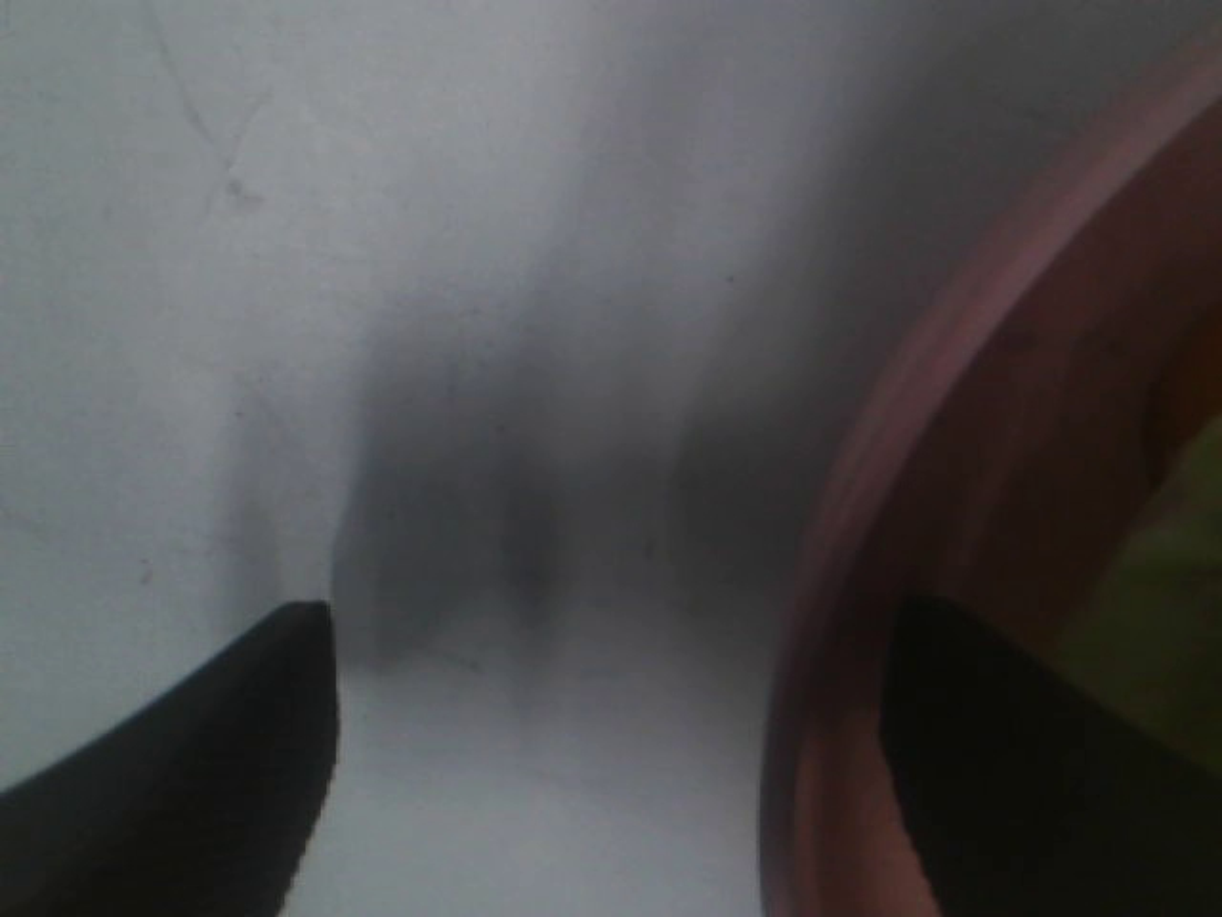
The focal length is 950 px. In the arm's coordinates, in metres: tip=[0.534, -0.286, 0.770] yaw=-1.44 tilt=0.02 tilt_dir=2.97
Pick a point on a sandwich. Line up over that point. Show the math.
Sandwich: at (1167, 614)
Spot straight below the gripper: (610, 615)
Gap right in the image: about 0.060 m
Gap up in the image: about 0.015 m
Image right, in the arm's axes = (cos(yaw), sin(yaw)) = (cos(-1.44), sin(-1.44)) = (0.130, -0.991)
Image up, in the arm's axes = (-sin(yaw), cos(yaw)) = (0.991, 0.130)
Move = gap right * image right + gap up * image up = 0.060 * (0.130, -0.991) + 0.015 * (0.991, 0.130) = (0.023, -0.058) m
Target = tip + move = (0.534, -0.286) + (0.023, -0.058) = (0.557, -0.344) m
Distance to move = sqrt(0.023^2 + (-0.058)^2) = 0.062 m
Lined up already (within 0.02 m)? 0.062 >= 0.02, so no
